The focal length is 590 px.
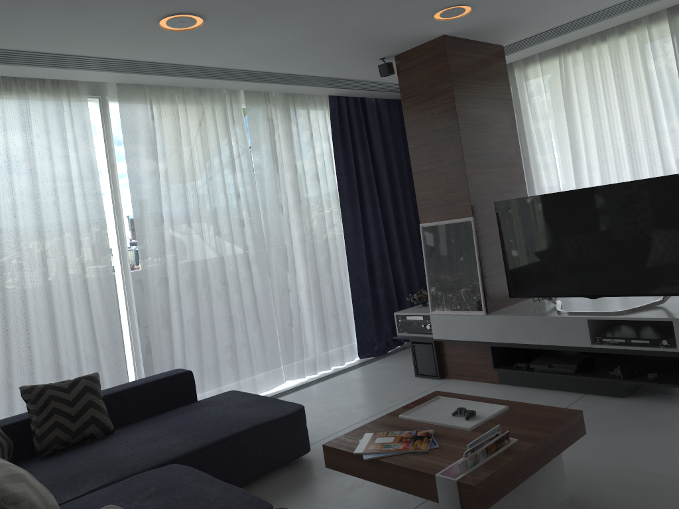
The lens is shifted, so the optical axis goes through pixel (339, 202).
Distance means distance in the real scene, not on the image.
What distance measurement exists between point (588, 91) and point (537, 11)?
127 cm

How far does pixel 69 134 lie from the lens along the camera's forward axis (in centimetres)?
412

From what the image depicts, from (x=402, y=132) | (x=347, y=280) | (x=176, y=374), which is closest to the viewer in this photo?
(x=176, y=374)

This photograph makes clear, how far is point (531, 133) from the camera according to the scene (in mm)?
5452

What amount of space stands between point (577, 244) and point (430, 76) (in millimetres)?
1609

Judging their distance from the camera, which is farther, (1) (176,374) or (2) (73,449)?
(1) (176,374)

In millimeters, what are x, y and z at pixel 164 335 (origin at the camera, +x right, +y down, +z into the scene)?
(-1294, 985, 4321)

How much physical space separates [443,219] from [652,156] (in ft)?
5.97

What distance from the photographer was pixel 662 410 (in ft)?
10.7

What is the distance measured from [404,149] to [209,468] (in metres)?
4.23

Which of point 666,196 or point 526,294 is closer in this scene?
point 666,196

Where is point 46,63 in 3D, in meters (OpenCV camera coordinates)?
(-1.84, -0.87, 3.67)

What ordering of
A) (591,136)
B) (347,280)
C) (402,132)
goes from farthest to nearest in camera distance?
(402,132) > (347,280) > (591,136)

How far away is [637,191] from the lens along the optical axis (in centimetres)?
352

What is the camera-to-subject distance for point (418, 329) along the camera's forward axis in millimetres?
4688

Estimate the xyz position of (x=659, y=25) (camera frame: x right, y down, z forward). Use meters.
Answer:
(2.51, -1.38, 4.59)

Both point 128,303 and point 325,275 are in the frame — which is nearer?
point 128,303

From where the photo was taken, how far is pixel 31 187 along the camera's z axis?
3871 mm

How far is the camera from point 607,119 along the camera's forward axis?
4969mm

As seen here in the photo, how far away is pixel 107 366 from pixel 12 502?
2.33m

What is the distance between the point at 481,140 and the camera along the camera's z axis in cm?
442

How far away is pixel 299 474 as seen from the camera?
311 centimetres

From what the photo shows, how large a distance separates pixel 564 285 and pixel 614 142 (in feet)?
5.44
